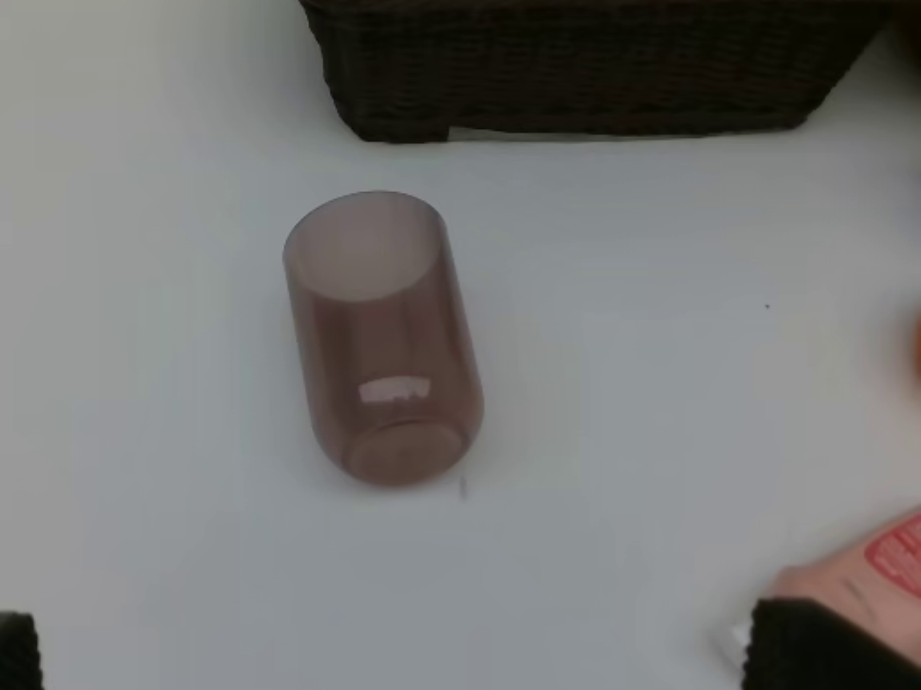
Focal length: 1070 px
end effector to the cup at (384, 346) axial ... 27 centimeters.
